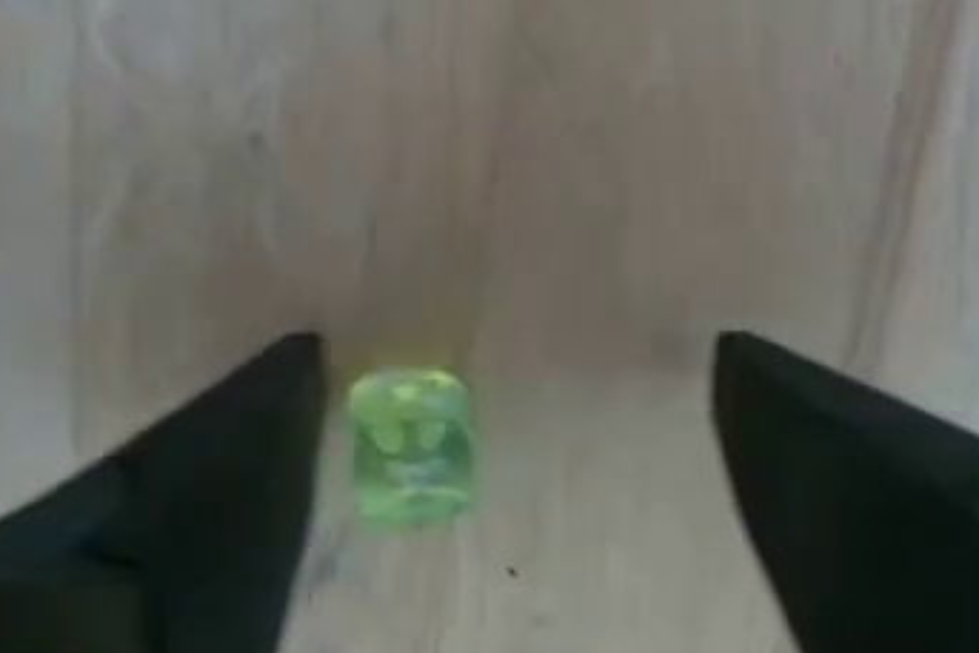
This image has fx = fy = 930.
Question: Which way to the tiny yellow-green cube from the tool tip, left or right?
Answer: left

